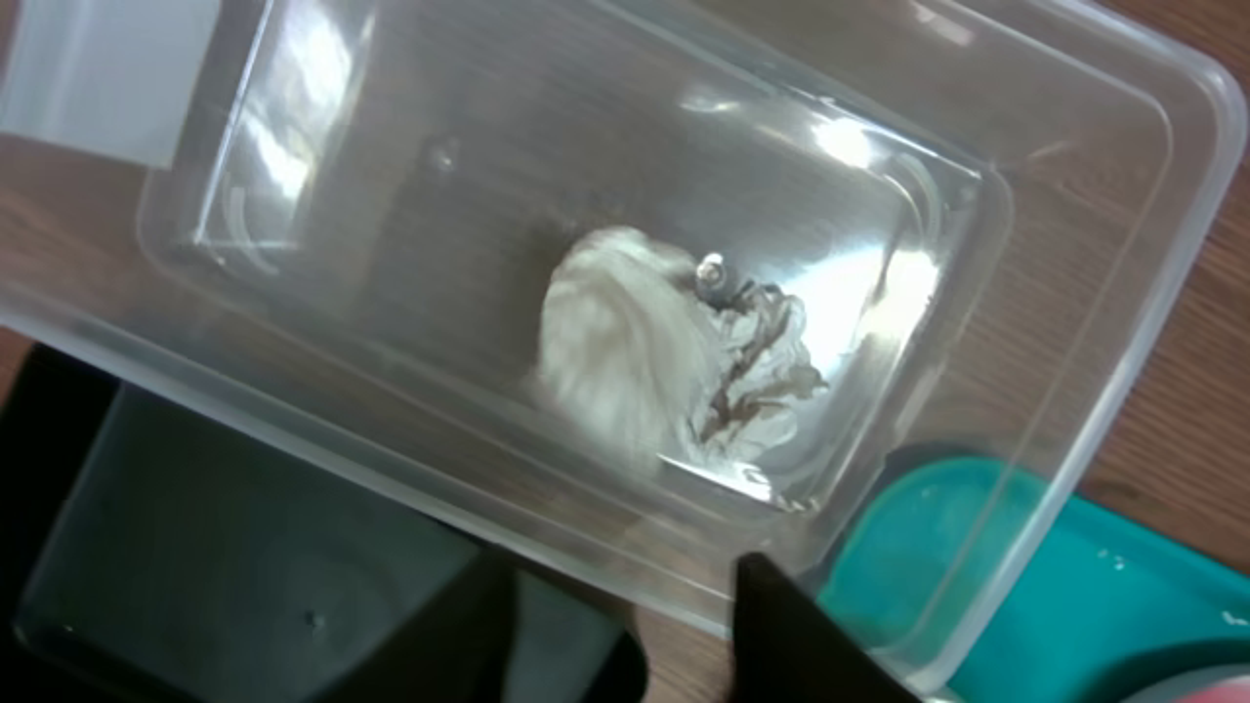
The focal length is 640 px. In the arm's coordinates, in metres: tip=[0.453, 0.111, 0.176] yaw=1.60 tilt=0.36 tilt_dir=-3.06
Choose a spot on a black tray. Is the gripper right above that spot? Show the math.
Black tray: pixel (198, 569)
Going straight down, the gripper lands at: (632, 398)
Offset right in the image ~ -0.200 m
Offset up in the image ~ -0.087 m
Image right, in the arm's axes = (cos(yaw), sin(yaw)) = (cos(1.60), sin(1.60)) = (-0.029, 1.000)
Image up, in the arm's axes = (-sin(yaw), cos(yaw)) = (-1.000, -0.029)
Move = offset right * image right + offset up * image up = -0.200 * (-0.029, 1.000) + (-0.087) * (-1.000, -0.029) = (0.093, -0.197) m
Target = tip + move = (0.453, 0.111) + (0.093, -0.197) = (0.546, -0.086) m
Distance to move = sqrt(0.093**2 + (-0.197)**2) = 0.218 m
Lined up (within 0.02 m)? 0.218 >= 0.02, so no
